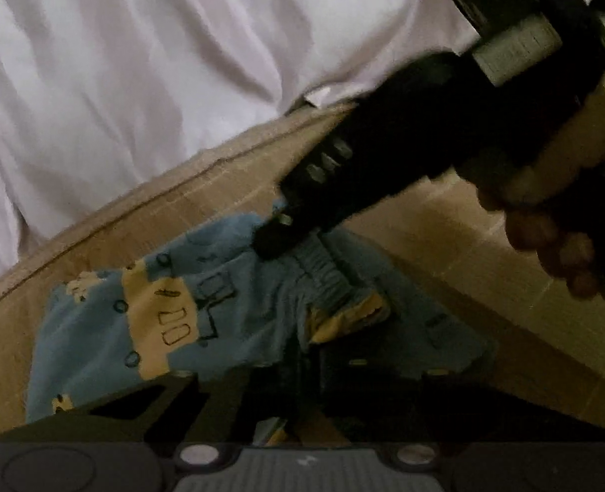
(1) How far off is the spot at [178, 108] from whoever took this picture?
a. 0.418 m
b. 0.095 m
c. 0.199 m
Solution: a
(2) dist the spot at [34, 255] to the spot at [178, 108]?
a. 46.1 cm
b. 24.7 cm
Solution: b
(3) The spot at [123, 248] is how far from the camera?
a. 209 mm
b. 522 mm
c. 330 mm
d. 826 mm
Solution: c
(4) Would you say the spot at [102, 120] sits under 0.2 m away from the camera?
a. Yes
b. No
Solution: b
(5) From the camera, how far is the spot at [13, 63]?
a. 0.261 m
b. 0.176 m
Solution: a
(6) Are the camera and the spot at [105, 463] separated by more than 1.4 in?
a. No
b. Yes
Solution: b
